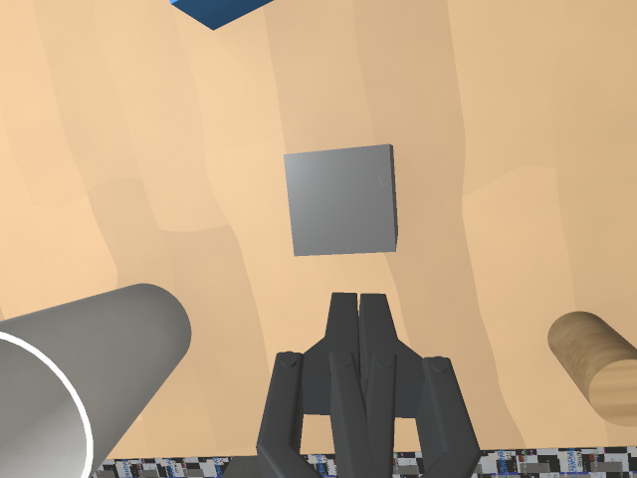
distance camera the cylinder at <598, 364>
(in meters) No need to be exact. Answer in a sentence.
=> Measured from the camera, the cylinder at <598, 364> is 0.17 m away.
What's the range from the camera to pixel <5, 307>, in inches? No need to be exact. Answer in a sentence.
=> Pixel <5, 307> appears at a camera distance of 12 in.
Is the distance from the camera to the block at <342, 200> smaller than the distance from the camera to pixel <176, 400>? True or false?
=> true
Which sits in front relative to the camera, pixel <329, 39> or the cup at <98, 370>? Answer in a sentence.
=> Depth-wise, of pixel <329, 39> and the cup at <98, 370>, the nearer is the cup at <98, 370>.
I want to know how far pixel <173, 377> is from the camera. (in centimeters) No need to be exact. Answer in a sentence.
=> The camera is separated from pixel <173, 377> by 28 cm.
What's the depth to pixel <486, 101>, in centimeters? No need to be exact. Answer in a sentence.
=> From the lens, pixel <486, 101> is about 21 cm away.
